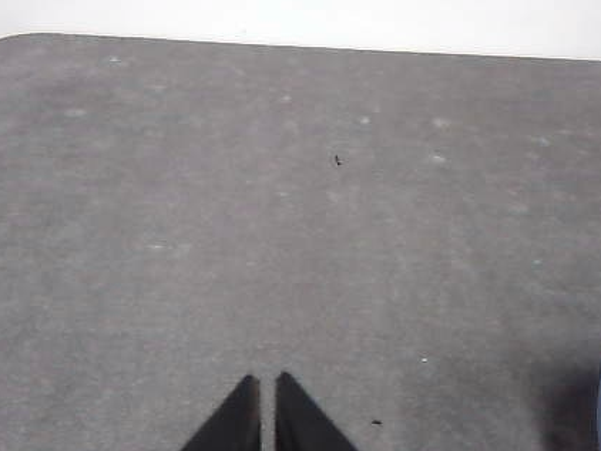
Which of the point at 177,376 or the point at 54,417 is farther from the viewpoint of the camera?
the point at 177,376

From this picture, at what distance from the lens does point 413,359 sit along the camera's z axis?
30.5 centimetres

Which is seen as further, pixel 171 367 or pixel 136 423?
pixel 171 367

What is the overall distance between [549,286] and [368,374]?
0.130 metres

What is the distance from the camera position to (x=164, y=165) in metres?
0.456

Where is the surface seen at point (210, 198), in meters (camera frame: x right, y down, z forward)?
(-0.059, -0.018, 0.422)

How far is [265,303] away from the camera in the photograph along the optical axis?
1.090ft

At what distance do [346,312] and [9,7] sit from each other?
0.552m

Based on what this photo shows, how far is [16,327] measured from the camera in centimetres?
30.2

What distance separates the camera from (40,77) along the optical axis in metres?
0.591

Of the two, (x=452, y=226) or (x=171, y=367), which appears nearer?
(x=171, y=367)

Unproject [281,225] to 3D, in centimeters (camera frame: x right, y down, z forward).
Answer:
(-1.2, 0.0, 39.8)

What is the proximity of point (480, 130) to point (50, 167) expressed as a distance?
34.2 centimetres

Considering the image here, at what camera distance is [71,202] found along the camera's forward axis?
15.90 inches

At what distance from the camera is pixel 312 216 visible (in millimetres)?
409

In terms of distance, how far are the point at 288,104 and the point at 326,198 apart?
167mm

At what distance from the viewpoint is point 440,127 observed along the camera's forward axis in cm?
54.9

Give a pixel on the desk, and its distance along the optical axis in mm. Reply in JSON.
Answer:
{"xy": [231, 211], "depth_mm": 409}
